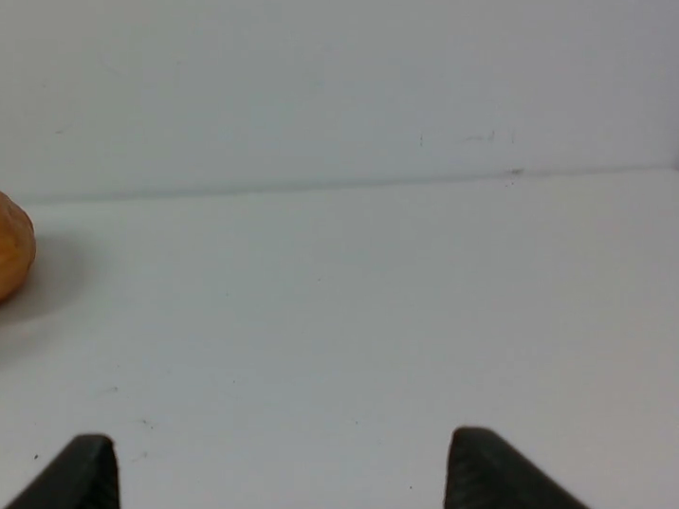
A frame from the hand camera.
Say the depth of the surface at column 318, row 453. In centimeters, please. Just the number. 36.9
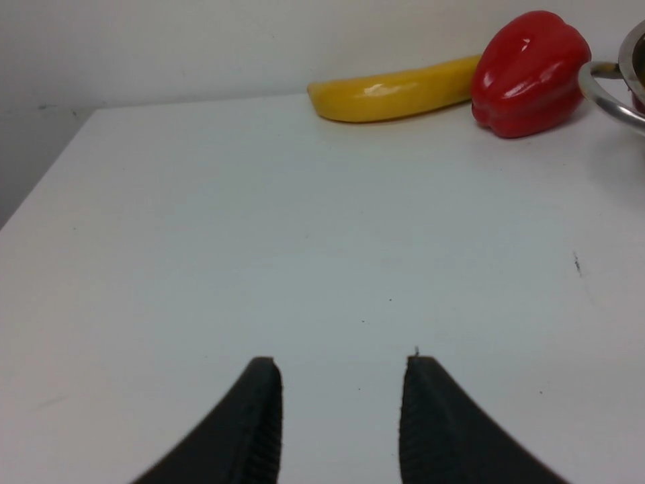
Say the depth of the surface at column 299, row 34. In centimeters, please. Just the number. 52.8
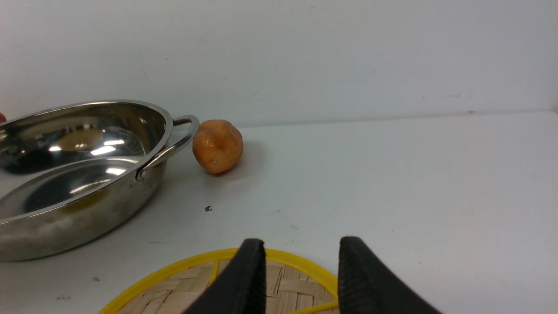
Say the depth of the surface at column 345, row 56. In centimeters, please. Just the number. 54.9
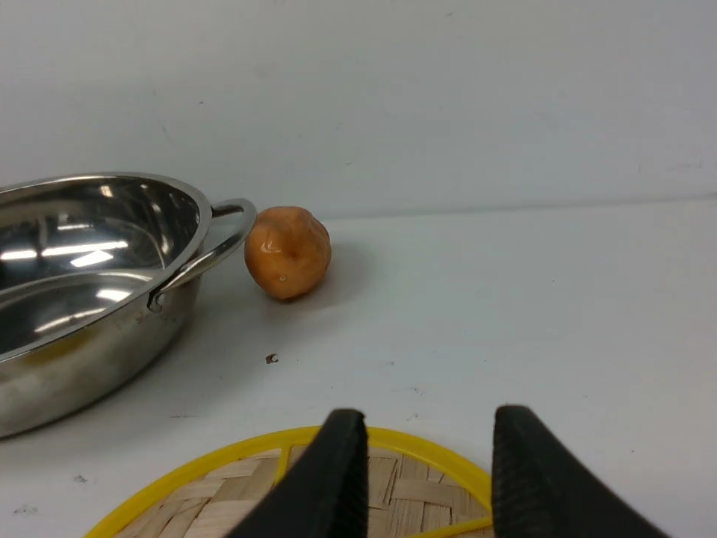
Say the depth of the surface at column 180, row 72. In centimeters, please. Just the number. 57.8
